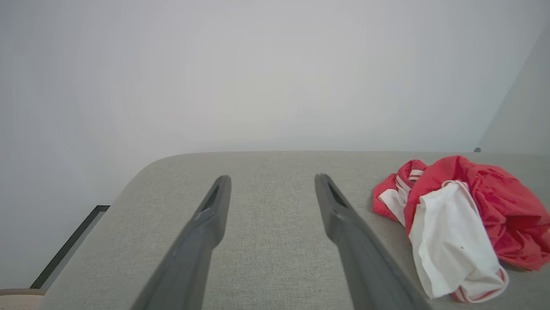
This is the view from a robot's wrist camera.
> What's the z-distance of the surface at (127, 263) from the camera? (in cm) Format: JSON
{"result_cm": 26.3}
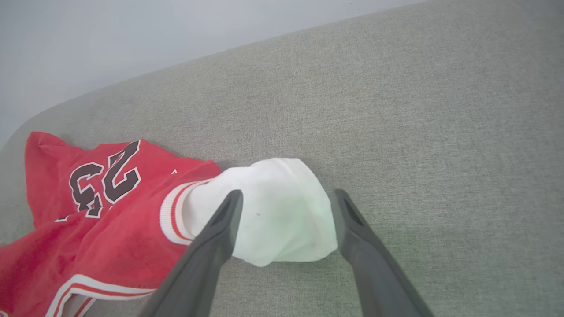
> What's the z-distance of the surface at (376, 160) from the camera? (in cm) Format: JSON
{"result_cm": 19.0}
